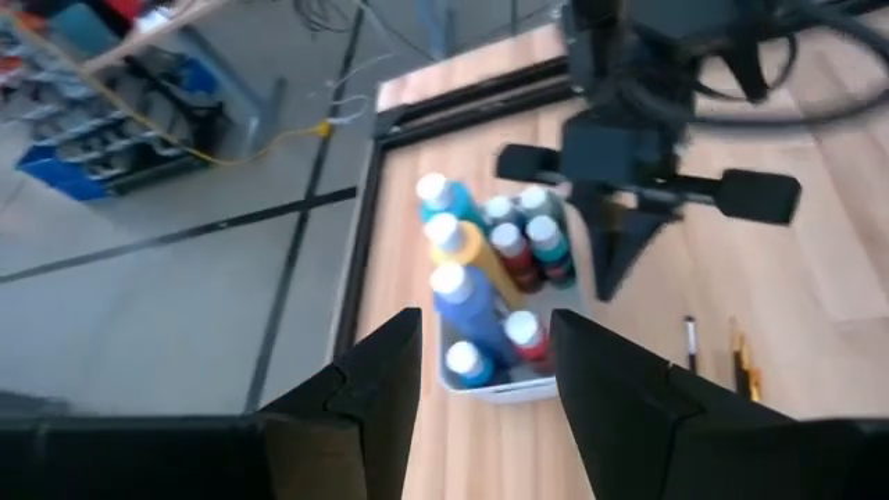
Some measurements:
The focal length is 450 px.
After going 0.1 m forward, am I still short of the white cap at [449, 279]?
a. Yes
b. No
a
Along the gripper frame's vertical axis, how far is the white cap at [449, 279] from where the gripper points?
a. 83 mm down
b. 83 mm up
a
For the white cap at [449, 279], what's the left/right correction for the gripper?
10 mm left
